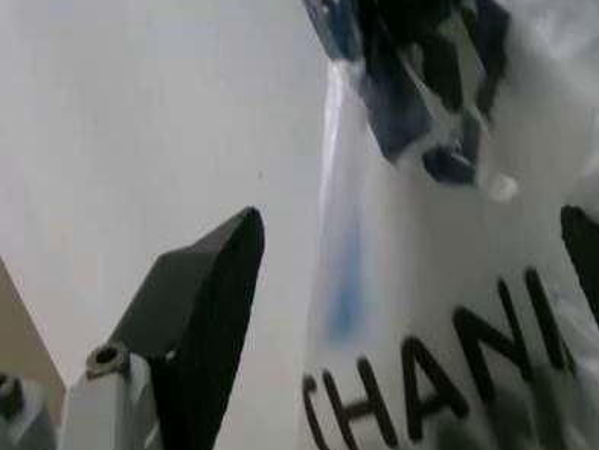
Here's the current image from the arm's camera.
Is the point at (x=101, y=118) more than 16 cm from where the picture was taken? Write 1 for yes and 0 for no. 1
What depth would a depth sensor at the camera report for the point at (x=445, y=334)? The camera is separated from the point at (x=445, y=334) by 17.2 cm.
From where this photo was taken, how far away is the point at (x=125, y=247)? The distance between the lens and the point at (x=125, y=247) is 41.2 cm.
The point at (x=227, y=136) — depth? Along the camera's viewing axis, the point at (x=227, y=136) is 26.2 cm out.
